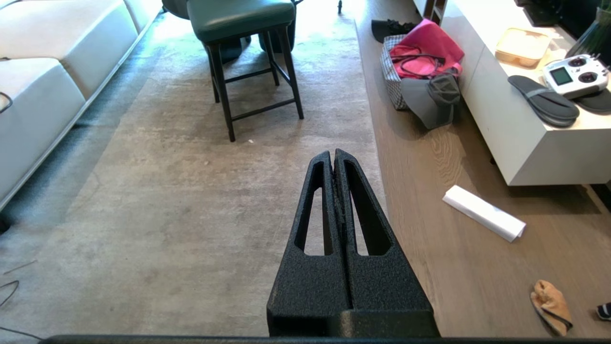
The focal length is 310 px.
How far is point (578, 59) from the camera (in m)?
1.09
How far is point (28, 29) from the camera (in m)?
1.71
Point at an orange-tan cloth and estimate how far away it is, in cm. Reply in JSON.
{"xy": [551, 305], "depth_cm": 97.4}
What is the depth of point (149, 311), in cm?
108.4
